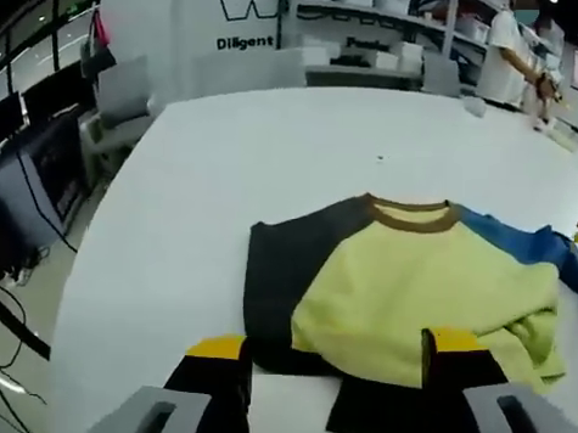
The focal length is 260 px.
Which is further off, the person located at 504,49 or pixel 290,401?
person located at 504,49
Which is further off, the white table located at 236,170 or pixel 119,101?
pixel 119,101
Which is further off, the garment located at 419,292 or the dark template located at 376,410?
garment
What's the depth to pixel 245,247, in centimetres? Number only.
26.8
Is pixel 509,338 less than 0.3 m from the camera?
yep
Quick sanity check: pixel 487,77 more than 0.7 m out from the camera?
yep
